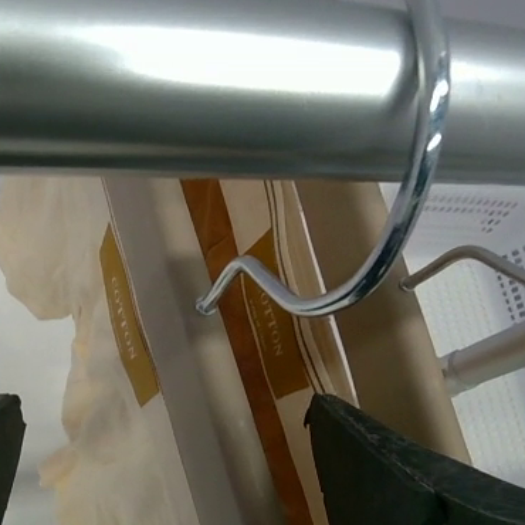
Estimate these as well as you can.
> How far are the pincers' tips from the shiny metal rail at (254, 85)?
About 91 mm from the shiny metal rail at (254, 85).
